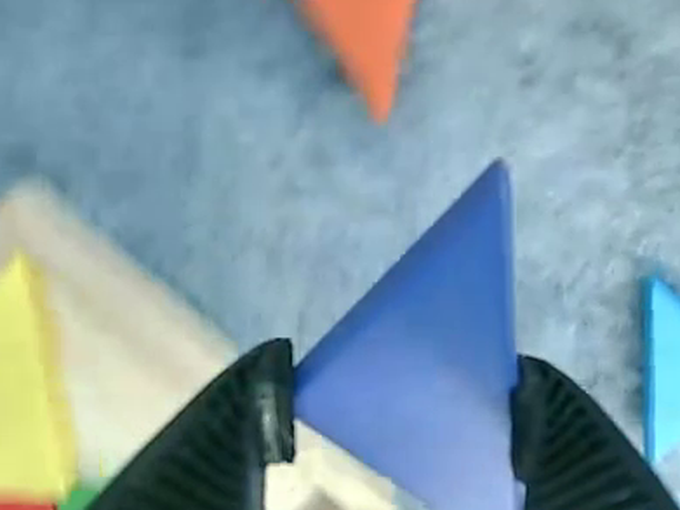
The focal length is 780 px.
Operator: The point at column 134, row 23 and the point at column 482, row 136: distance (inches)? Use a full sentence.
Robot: As the crow flies, the point at column 134, row 23 to the point at column 482, row 136 is 3.0 inches.
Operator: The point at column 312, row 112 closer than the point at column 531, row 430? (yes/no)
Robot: no
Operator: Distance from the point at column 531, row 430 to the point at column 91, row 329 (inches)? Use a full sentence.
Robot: Between the point at column 91, row 329 and the point at column 531, row 430, the distance is 5.0 inches.
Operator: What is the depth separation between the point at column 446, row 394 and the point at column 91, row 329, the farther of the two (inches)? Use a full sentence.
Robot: From the camera, the point at column 91, row 329 is more distant than the point at column 446, row 394 by 3.3 inches.
